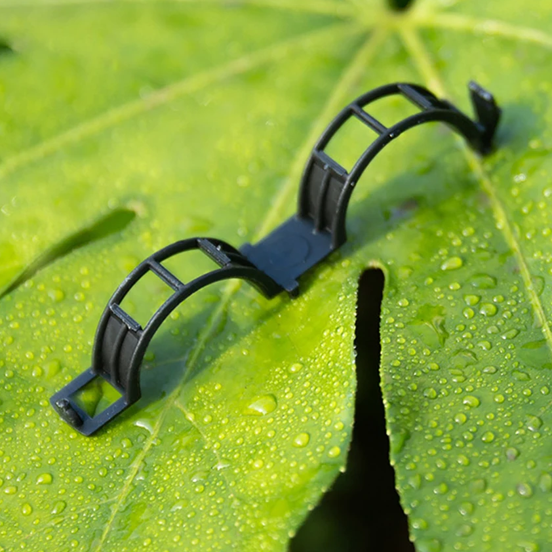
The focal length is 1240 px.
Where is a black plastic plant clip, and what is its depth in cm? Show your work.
Pixel: (270, 252)
Edges: (54, 406), (477, 84)
Size in pixels = √((477 − 54)² + (406 − 84)²) = 532 px
Actual size ≈ 5.0 cm
Distance from the camera = focal length × actual size ÷ size in pixels = 1240 × 5.0 ÷ 532 = 11.7 cm
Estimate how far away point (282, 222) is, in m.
0.13
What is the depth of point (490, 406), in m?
0.11
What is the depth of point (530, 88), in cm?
13.1
